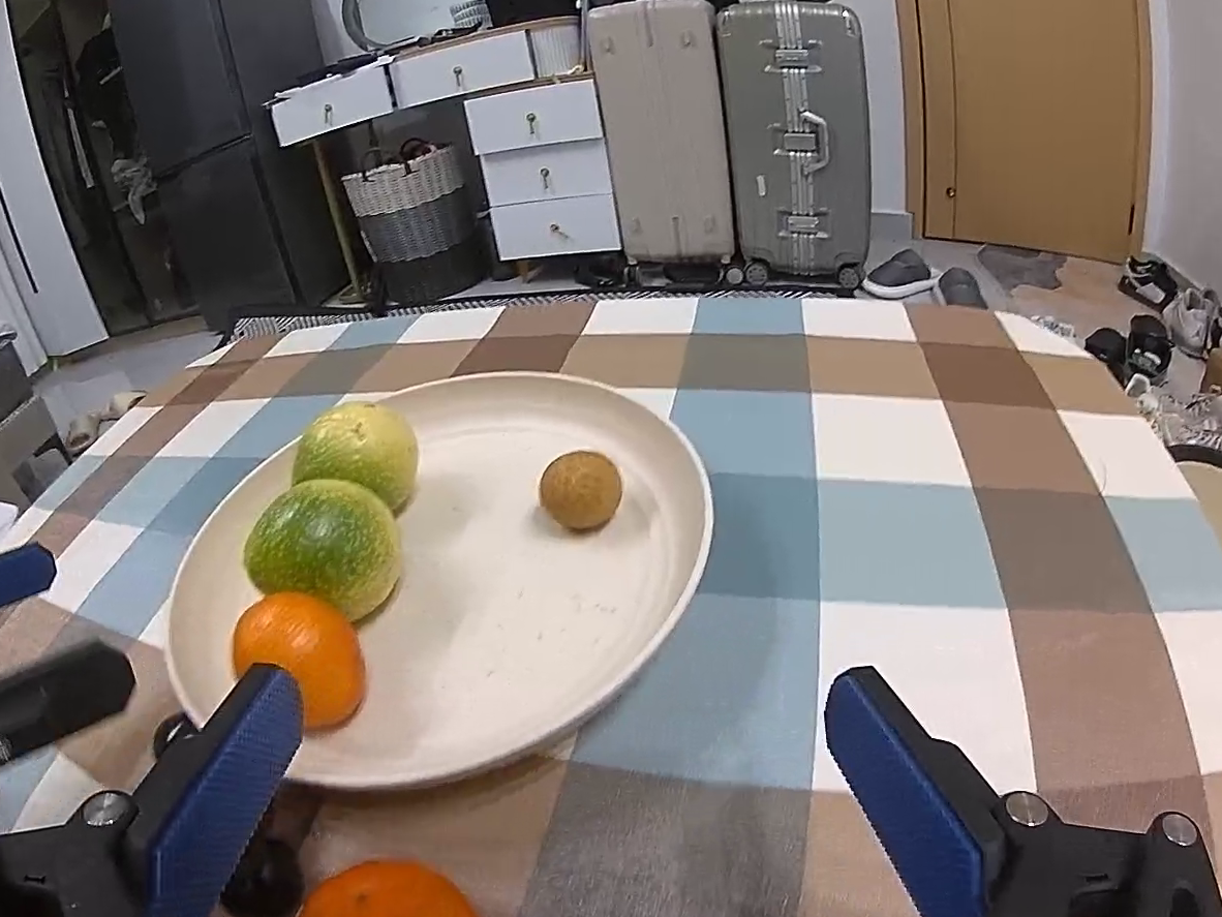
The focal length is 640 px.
Is the small brown longan more than 1.4 cm wide from edge to edge? Return JSON. -> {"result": true}
As seen in the frame, should the small brown longan be carried up or down to reach the cream plate at pixel (536, 665)? Return JSON. -> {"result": "down"}
